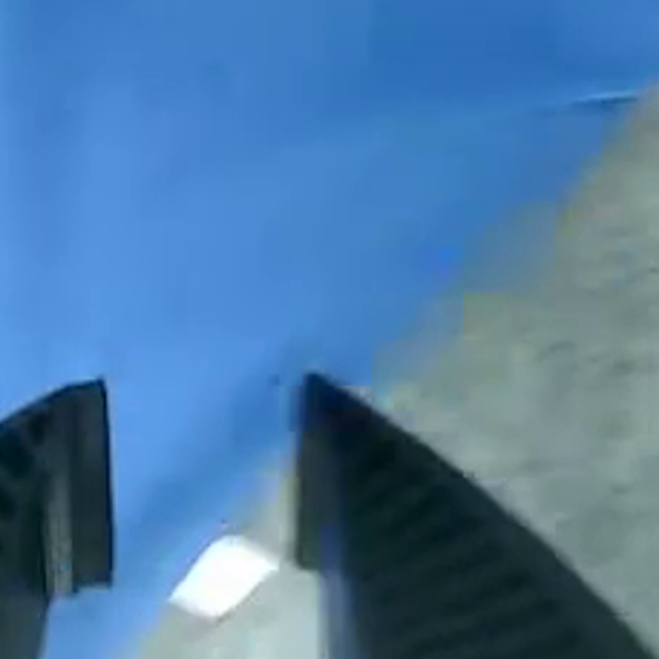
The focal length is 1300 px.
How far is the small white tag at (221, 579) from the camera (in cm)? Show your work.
Physical size ≈ 1.8 cm
Endpoints: (188, 612), (256, 545)
Apparent size = sqrt((256 - 188)^2 + (612 - 545)^2) = 95 px
Distance = focal length * physical size / apparent size = 1300 * 1.8 / 95 = 24.6 cm
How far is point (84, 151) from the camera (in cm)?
20.7
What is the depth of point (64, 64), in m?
0.202
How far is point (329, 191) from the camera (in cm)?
20.8
